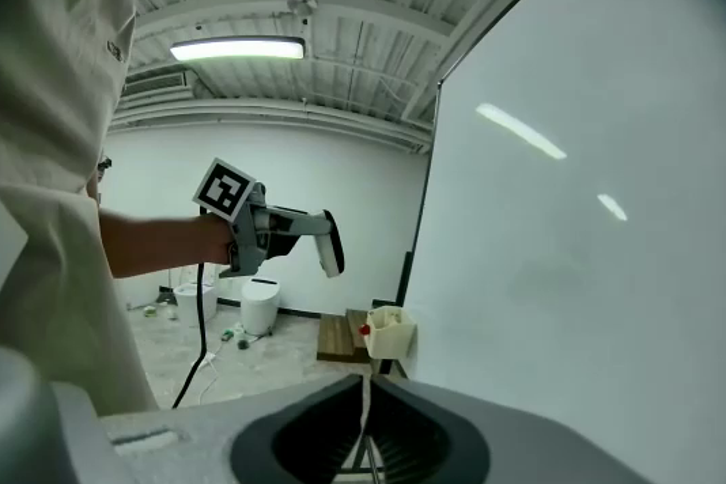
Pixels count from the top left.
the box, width 10.6cm.
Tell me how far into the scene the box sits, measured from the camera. 47.2cm.
